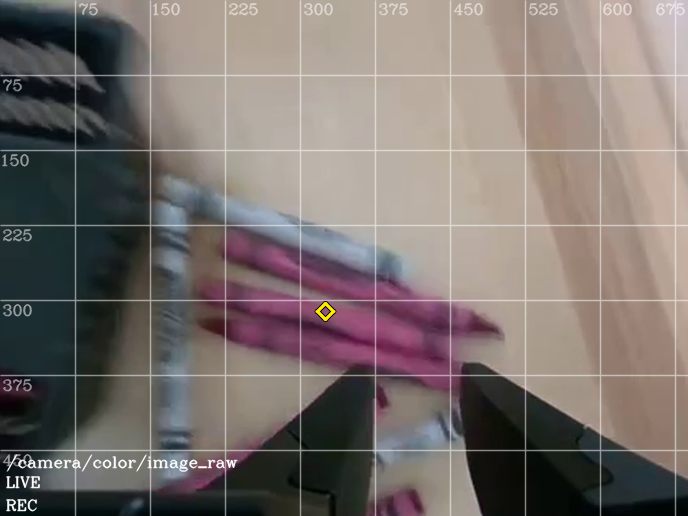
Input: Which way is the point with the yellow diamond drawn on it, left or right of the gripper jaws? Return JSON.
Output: {"result": "left"}
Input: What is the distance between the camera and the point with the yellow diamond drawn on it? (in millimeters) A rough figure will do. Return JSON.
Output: {"result_mm": 160}
